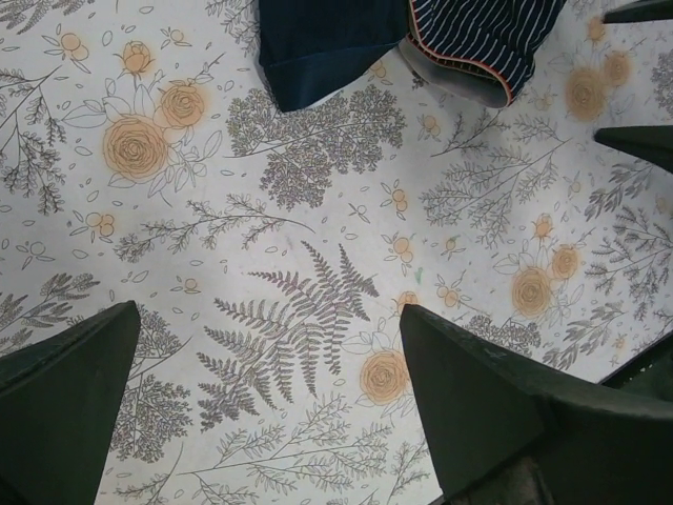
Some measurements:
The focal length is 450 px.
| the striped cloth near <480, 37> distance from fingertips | 26 centimeters |
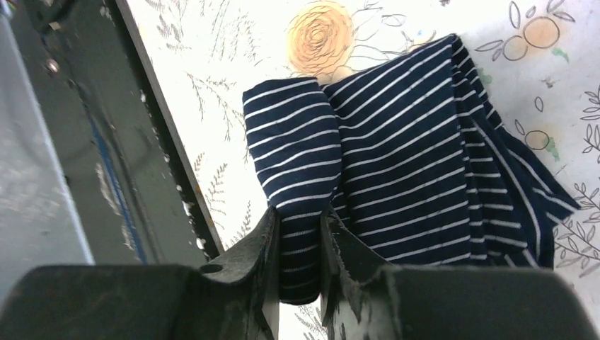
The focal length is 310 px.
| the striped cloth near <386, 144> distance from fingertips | 5 centimeters |
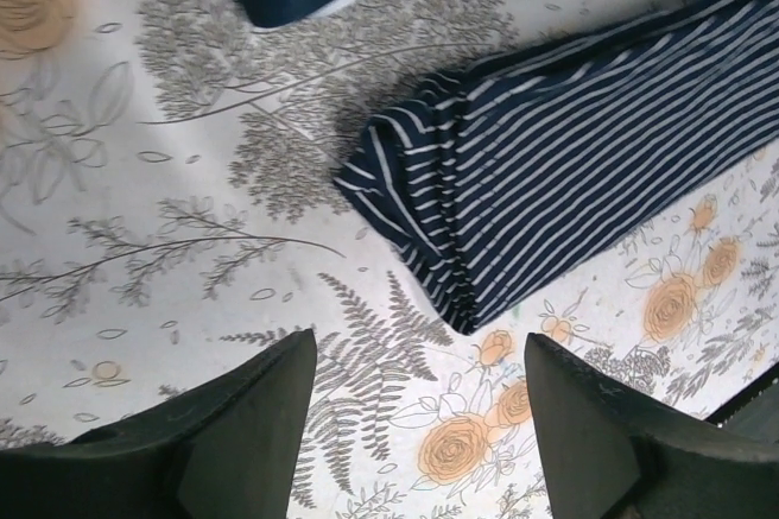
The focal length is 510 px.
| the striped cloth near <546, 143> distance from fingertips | 9 centimeters |
